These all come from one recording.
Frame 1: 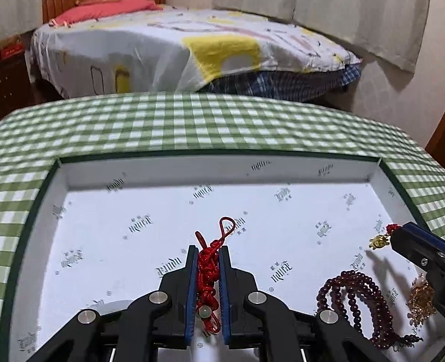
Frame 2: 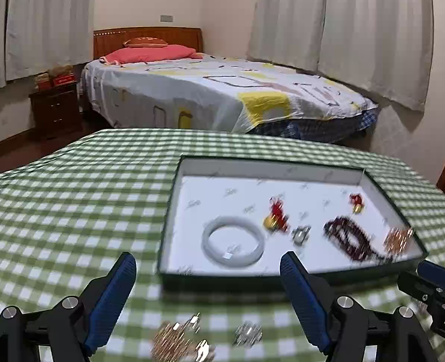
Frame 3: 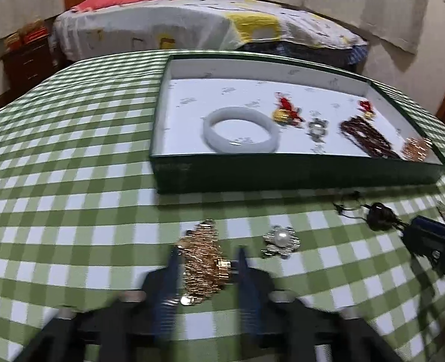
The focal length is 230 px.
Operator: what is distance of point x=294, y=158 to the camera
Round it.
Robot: 14 centimeters
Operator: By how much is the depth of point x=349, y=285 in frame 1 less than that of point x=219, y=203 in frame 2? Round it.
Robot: 17 centimeters
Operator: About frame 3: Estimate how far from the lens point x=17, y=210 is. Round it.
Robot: 13 centimeters
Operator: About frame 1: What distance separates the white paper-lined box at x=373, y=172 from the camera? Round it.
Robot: 23 centimeters
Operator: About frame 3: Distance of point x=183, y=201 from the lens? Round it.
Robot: 15 centimeters
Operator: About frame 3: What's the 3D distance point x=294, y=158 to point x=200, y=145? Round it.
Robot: 8 centimeters
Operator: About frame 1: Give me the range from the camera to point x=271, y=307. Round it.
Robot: 7 centimeters
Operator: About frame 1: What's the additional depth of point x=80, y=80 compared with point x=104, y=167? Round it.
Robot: 54 centimeters
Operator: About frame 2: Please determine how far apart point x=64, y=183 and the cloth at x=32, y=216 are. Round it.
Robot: 9 centimeters
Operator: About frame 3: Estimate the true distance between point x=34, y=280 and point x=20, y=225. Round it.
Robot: 5 centimeters
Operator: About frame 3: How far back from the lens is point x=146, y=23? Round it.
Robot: 63 centimeters
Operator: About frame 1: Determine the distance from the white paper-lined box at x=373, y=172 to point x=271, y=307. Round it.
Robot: 23 centimeters
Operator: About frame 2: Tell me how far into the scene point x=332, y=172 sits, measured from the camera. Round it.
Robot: 37 centimeters
